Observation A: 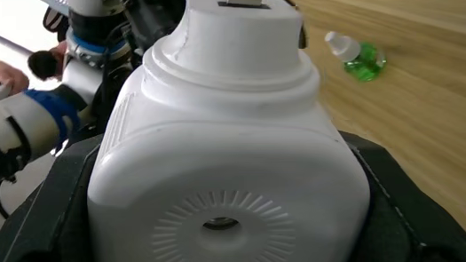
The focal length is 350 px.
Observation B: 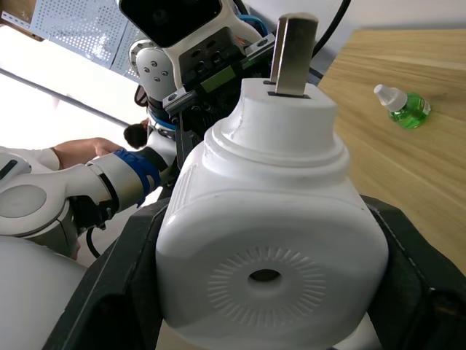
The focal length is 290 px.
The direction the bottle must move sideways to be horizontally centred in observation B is left.
